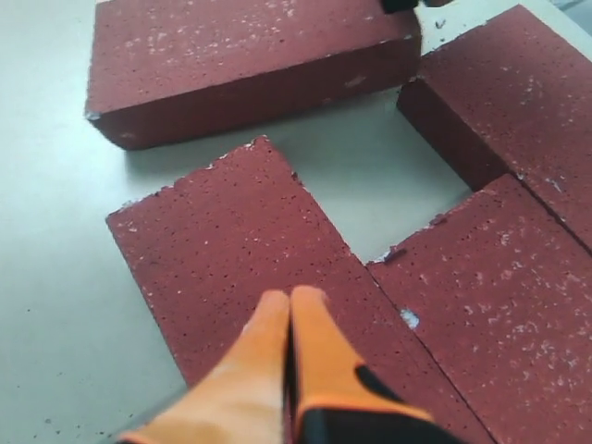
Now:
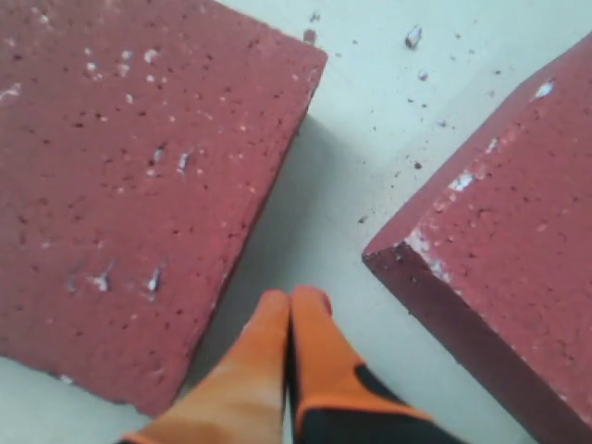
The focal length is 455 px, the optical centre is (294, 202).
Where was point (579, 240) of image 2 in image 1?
[486, 73]
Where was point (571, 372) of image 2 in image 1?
[471, 113]
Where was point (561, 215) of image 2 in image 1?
[480, 64]
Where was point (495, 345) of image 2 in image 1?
[441, 107]
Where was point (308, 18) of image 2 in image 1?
hidden
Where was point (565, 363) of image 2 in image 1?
[469, 110]
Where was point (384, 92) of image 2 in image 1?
hidden
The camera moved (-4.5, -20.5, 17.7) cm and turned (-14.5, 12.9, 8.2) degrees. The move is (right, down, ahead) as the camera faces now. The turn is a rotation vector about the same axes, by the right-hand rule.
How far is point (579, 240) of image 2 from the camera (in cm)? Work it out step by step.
Same point in image 1: (486, 73)
Lens distortion: small
With the camera's turn undone = (486, 73) rotated by (14.5, -12.9, -8.2) degrees = (360, -72)
Parallax in y = -72 − 240 = -312 px
Pixels from centre = -72 − 202 = -274 px
Depth = (focal length × move down − pixels from centre × move ahead) / parallax = (455 × (-20.5) − (-274) × 17.7) / (-312) = (-9327.5 − (-4849.8)) / (-312) = -4477.7 / (-312) = 14.4 cm
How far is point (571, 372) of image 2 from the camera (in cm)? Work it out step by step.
Same point in image 1: (471, 113)
Lens distortion: small
With the camera's turn undone = (471, 113) rotated by (14.5, -12.9, -8.2) degrees = (348, -25)
Parallax in y = -25 − 372 = -397 px
Pixels from centre = -25 − 202 = -227 px
Depth = (focal length × move down − pixels from centre × move ahead) / parallax = (455 × (-20.5) − (-227) × 17.7) / (-397) = (-9327.5 − (-4017.9)) / (-397) = -5309.6 / (-397) = 13.4 cm
